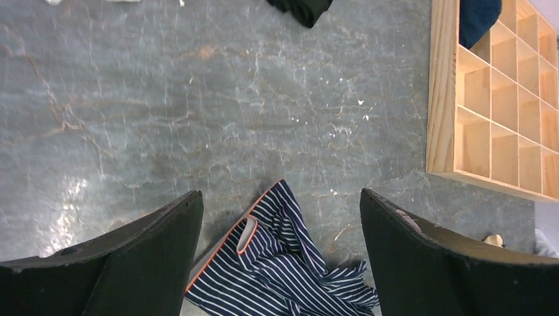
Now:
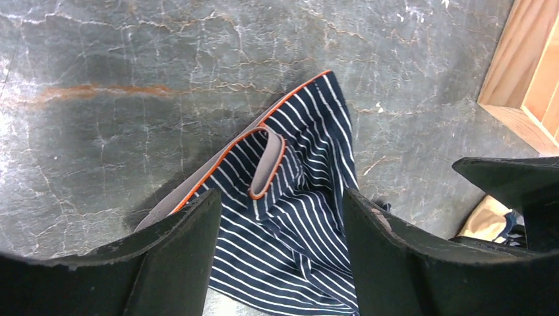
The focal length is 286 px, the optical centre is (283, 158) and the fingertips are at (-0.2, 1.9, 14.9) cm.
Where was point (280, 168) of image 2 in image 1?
[254, 237]
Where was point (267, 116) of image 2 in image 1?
[251, 210]
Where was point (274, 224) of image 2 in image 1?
[264, 276]
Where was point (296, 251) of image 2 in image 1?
[286, 298]
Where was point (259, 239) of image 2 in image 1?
[258, 290]
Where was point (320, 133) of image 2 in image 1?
[283, 215]
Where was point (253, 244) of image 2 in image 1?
[254, 295]
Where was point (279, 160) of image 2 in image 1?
[253, 233]
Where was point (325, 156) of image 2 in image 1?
[291, 229]
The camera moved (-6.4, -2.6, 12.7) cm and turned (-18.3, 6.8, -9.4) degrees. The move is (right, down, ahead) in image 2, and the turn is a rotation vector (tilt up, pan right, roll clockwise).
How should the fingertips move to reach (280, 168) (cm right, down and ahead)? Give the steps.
In image 1: (254, 237)
Lens distortion: small
With the camera's turn undone = (254, 237) rotated by (18.3, -6.8, 9.4) degrees = (216, 136)
Parallax in x = 216 - 280 = -64 px
Pixels from centre = 216 - 283 = -67 px
Depth = (focal length * move right - pixels from centre * move ahead) / parallax = (286 * (-6.4) - (-67) * 12.7) / (-64) = (-1830.4 - (-850.9)) / (-64) = -979.5 / (-64) = 15.3 cm
Right of the camera = (x - centre x) * depth / focal length = (280 - 283) * 15.3 / 286 = -0.2 cm
Down from the camera = (y - centre y) * depth / focal length = (168 - 158) * 15.3 / 286 = 0.5 cm
Offset = (right, down, depth) - fingertips = (-0.2, 0.5, 15.3) - (-0.2, 1.9, 14.9) = (0.0, -1.4, 0.4) cm
Would closing now pinch that exact spot? maybe
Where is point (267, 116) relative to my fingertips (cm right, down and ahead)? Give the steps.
In image 1: (251, 210)
Lens distortion: small
With the camera's turn undone = (251, 210) rotated by (18.3, -6.8, 9.4) degrees = (215, 109)
Parallax in x = 215 - 267 = -52 px
Pixels from centre = 215 - 283 = -68 px
Depth = (focal length * move right - pixels from centre * move ahead) / parallax = (286 * (-6.4) - (-68) * 12.7) / (-52) = (-1830.4 - (-863.6)) / (-52) = -966.8 / (-52) = 18.6 cm
Right of the camera = (x - centre x) * depth / focal length = (267 - 283) * 18.6 / 286 = -1.0 cm
Down from the camera = (y - centre y) * depth / focal length = (116 - 158) * 18.6 / 286 = -2.7 cm
Offset = (right, down, depth) - fingertips = (-1.0, -2.7, 18.6) - (-0.2, 1.9, 14.9) = (-0.8, -4.6, 3.7) cm
Would closing now pinch that exact spot? no
